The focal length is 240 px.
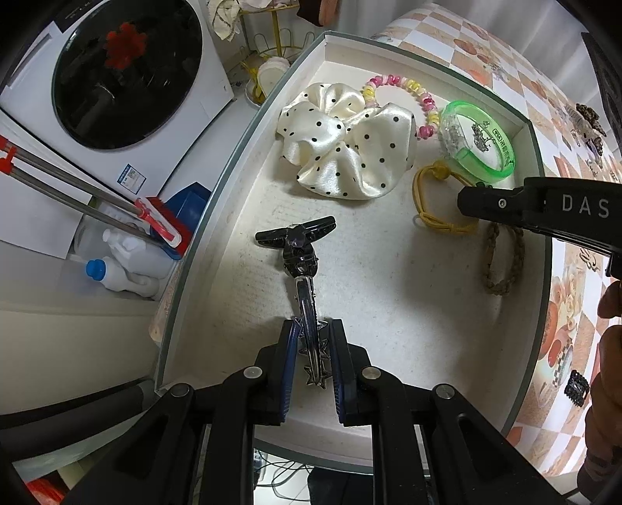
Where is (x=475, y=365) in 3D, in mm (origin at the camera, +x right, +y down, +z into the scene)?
(109, 68, 125)

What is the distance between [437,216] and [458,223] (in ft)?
0.056

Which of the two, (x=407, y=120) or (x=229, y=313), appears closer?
(x=407, y=120)

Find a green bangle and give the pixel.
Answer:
(486, 144)

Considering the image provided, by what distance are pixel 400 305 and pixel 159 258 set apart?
0.732 metres

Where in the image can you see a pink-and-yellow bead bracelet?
(404, 93)

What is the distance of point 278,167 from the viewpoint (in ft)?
0.477

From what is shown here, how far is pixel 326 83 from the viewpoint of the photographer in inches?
5.09

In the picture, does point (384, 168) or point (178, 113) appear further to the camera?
point (178, 113)

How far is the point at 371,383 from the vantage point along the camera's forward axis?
71mm

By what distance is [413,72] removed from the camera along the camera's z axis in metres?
0.148

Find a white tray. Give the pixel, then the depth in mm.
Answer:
[252, 130], 117 mm

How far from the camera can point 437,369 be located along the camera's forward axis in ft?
0.411

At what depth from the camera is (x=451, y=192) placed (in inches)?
5.55

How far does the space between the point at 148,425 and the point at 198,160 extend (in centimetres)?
94.6

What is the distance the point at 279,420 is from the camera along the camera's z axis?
6.3cm

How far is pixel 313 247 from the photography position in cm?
13.6

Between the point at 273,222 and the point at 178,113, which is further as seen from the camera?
the point at 178,113

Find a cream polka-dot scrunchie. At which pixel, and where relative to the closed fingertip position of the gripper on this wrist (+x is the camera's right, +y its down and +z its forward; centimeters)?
[346,152], offset (1.6, -9.0, -2.3)

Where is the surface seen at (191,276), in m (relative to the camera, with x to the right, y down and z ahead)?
(-0.061, 0.005, 0.109)

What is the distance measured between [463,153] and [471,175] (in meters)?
0.020
